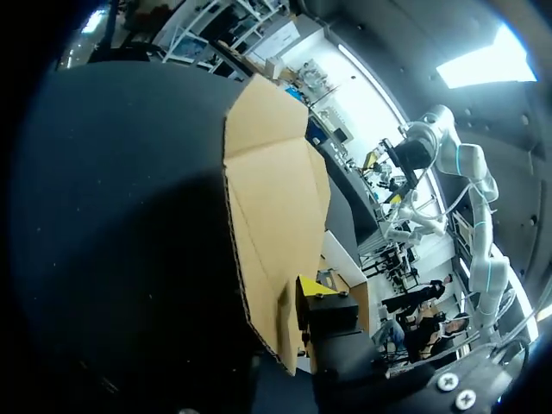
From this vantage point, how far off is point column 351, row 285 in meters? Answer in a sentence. The camera is 0.316 meters from point column 351, row 285.
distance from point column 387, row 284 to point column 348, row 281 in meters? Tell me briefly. 4.623 meters
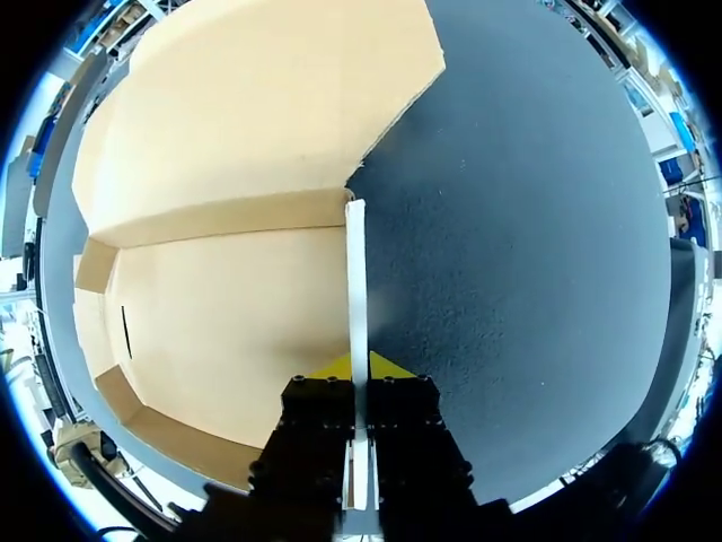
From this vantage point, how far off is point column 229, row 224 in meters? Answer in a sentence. The camera is 0.102 meters from point column 229, row 224.
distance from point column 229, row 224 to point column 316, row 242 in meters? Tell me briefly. 0.046 meters
